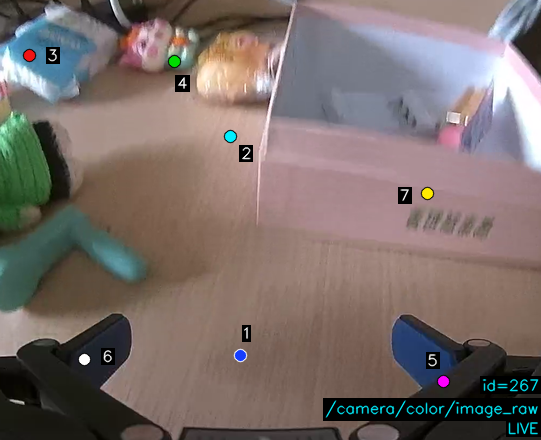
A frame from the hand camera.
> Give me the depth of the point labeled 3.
Close to 0.267 metres.
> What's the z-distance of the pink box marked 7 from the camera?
Looks like 0.189 metres.
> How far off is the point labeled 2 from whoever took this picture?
Roughly 0.277 metres.
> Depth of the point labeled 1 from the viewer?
About 0.175 metres from the camera.
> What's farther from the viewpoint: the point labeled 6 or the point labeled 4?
I'd go with the point labeled 4.
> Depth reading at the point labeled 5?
Close to 0.073 metres.
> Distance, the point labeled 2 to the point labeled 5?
The distance is about 0.232 metres.
